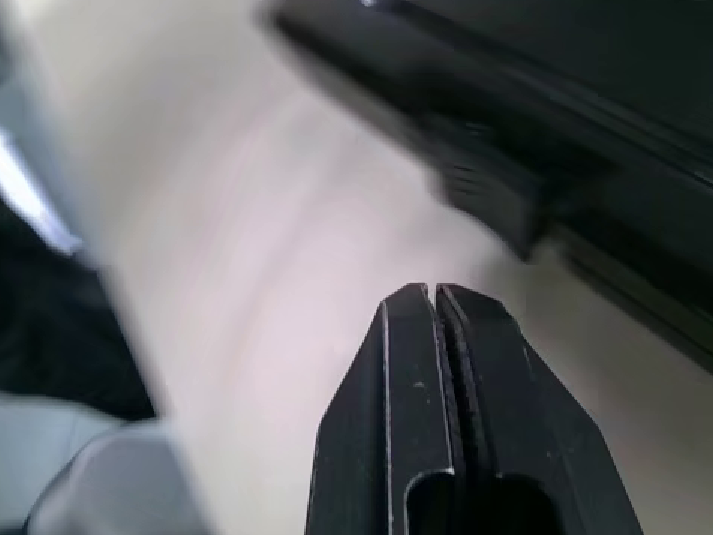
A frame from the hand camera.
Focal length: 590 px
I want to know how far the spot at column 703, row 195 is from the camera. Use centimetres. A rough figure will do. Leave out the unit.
8

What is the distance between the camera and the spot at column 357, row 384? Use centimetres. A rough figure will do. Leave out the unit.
7

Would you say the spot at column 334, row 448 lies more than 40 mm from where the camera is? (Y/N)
Y.

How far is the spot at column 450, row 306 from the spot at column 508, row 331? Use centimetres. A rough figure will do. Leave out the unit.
1

